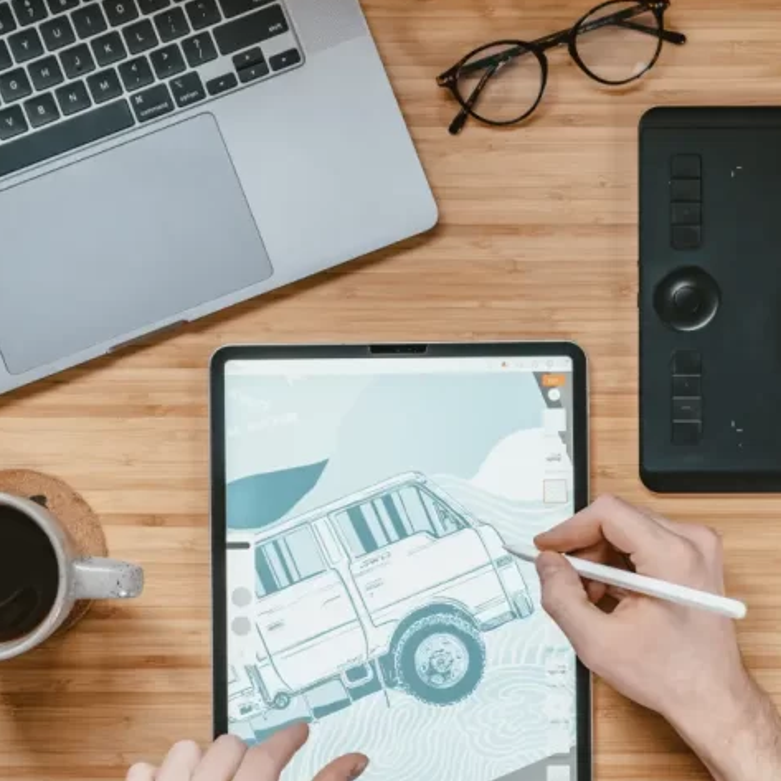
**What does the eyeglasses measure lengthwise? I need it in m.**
0.129 meters

